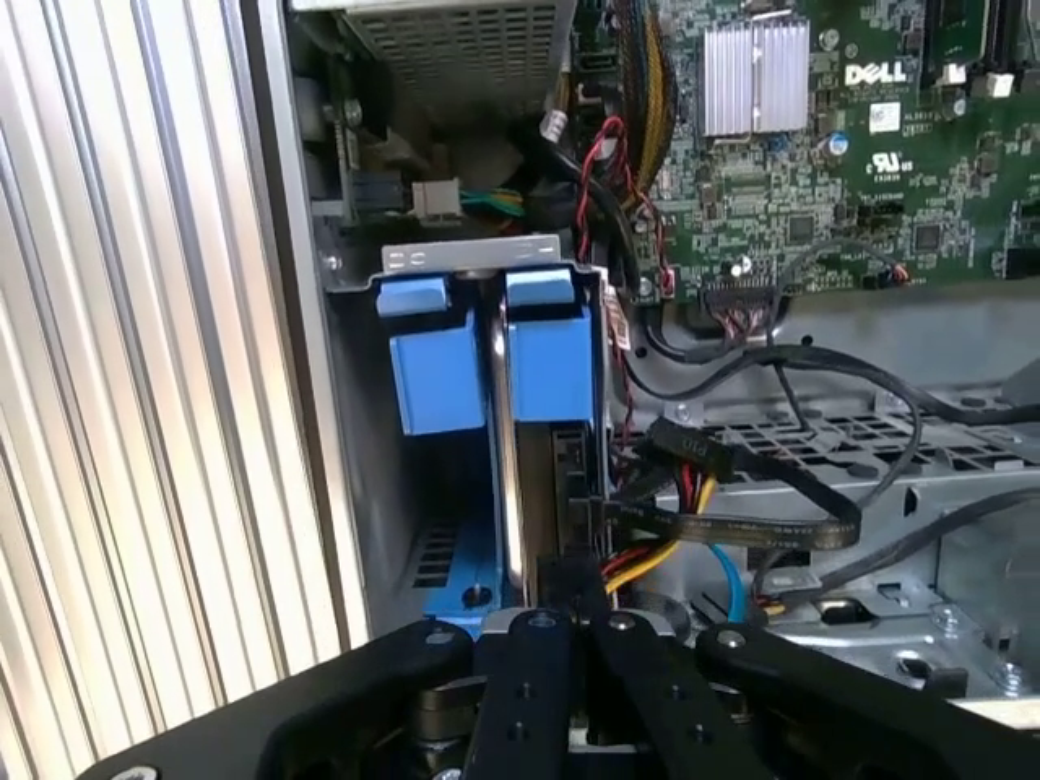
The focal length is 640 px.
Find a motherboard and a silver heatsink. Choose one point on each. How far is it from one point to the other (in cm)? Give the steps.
Motherboard: pixel (875, 122), depth ≈ 28.1 cm
Silver heatsink: pixel (756, 60), depth ≈ 27.0 cm
Offset across the image ≈ 6.0 cm
Depth offset = 28.1 − 27.0 = 1.1 cm
Distance = √(offset across the image² + depth offset²) = √(6.0² + 1.1²) = 6.1 cm
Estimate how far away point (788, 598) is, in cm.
23.1
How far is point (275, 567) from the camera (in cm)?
36.0
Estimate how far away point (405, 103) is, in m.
0.203
